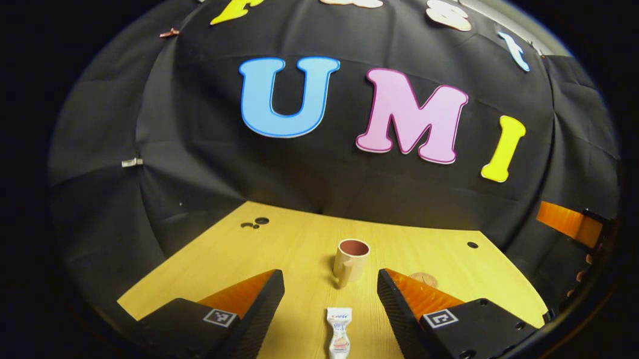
What's the range from the camera to the point at (358, 178) (millimeters)? Format: JSON Answer: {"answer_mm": 672}
Compute the depth of the point at (473, 108) in camera coordinates. (in millimeters) Format: JSON Answer: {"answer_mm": 488}
depth of the point at (483, 258)
(in millimeters) Format: JSON Answer: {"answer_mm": 466}
What is the Euclidean distance between the point at (358, 178) and the point at (387, 223) (millimeters)? Format: JSON Answer: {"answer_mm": 256}
What's the distance to the point at (268, 65) from the camera position (millimeters)? Format: JSON Answer: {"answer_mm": 546}
Which one is closer up, the point at (451, 134) or the point at (387, 223)? Format: JSON Answer: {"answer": "point at (451, 134)"}
